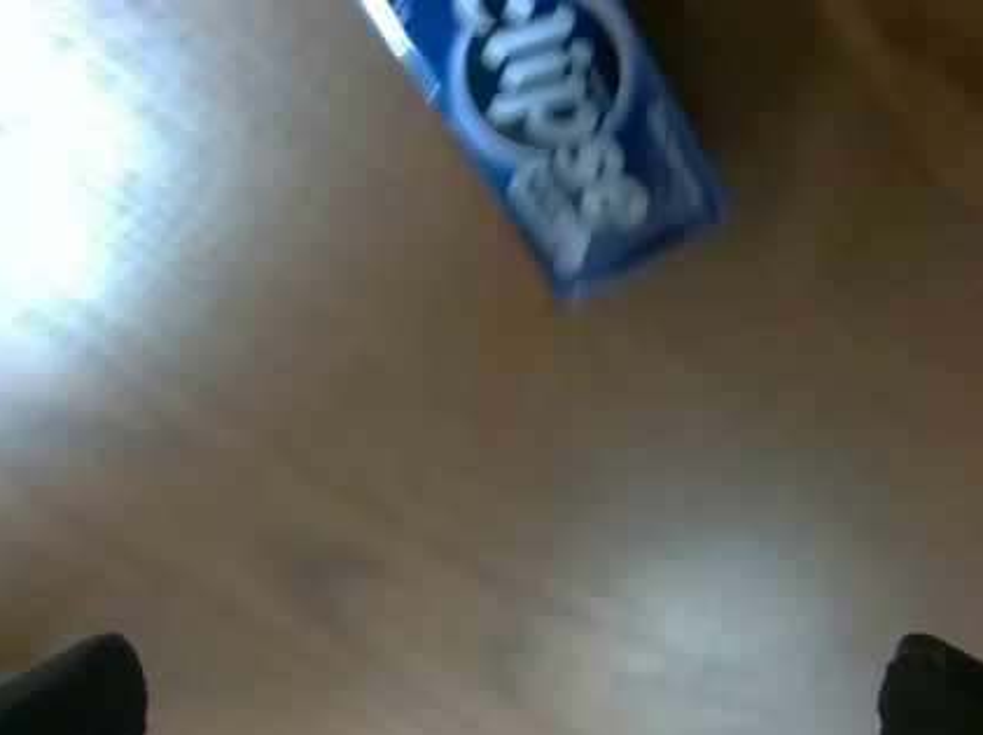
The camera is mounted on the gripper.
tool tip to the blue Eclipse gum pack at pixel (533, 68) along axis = 0.068 m
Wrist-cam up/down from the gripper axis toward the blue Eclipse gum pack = up
